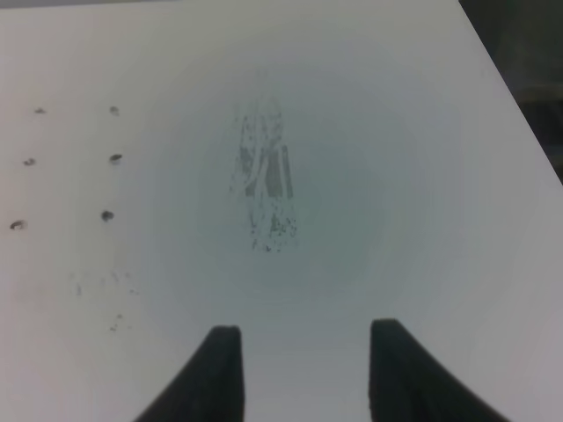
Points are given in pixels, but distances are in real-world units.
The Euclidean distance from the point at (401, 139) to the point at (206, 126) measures 19.1 cm.
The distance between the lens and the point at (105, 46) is 60.4 cm.
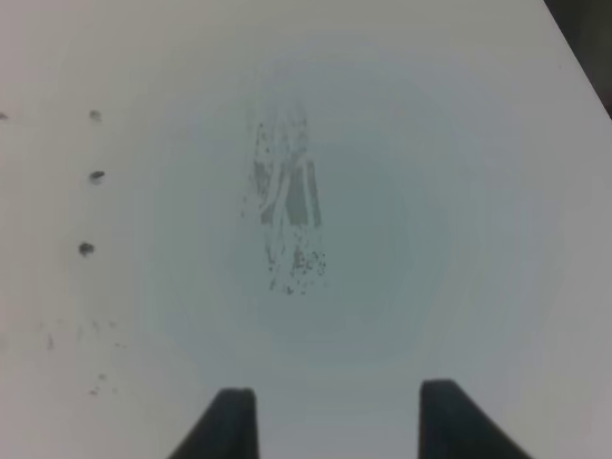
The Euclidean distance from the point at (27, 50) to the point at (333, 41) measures 26.7 cm.
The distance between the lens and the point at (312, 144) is 52.0 cm.
